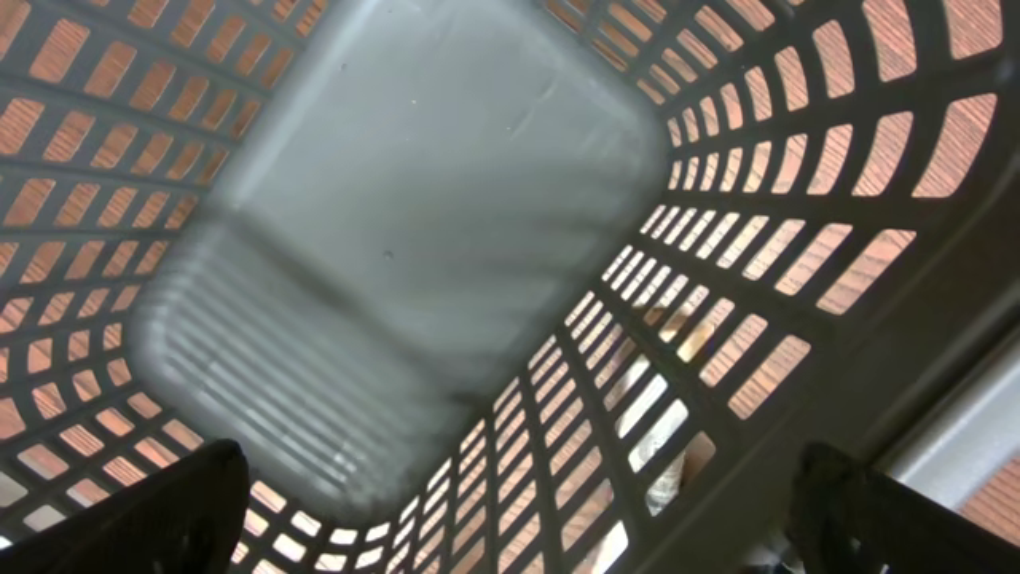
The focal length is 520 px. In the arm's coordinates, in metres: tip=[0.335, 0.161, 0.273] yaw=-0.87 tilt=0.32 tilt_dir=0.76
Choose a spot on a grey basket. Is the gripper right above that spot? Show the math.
Grey basket: at (823, 244)
Spot straight below the gripper: (518, 285)
Gap right in the picture ≈ 0.095 m
Gap up in the picture ≈ 0.039 m
Picture right, in the arm's axes = (cos(yaw), sin(yaw)) = (cos(-0.87), sin(-0.87)) = (0.645, -0.764)
Picture up, in the arm's axes = (-sin(yaw), cos(yaw)) = (0.764, 0.645)
Move = gap right × picture right + gap up × picture up = 0.095 × (0.645, -0.764) + 0.039 × (0.764, 0.645) = (0.091, -0.047) m
Goal = tip + move = (0.335, 0.161) + (0.091, -0.047) = (0.426, 0.114) m
Length of the move = √(0.091² + (-0.047)²) = 0.102 m
Lined up (within 0.02 m)? 0.102 ≥ 0.02, so no
